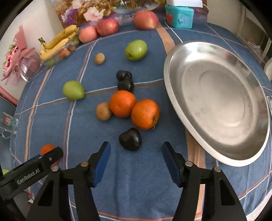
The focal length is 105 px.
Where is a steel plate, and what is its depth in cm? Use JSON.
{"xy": [171, 95], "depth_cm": 11.0}
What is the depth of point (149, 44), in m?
0.189
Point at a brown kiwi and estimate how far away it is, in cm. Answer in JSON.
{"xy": [103, 111], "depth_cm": 13.6}
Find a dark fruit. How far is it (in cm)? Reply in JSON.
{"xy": [130, 139], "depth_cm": 11.7}
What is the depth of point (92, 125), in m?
0.152
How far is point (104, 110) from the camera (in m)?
0.136
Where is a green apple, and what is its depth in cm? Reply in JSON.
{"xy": [136, 49], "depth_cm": 15.8}
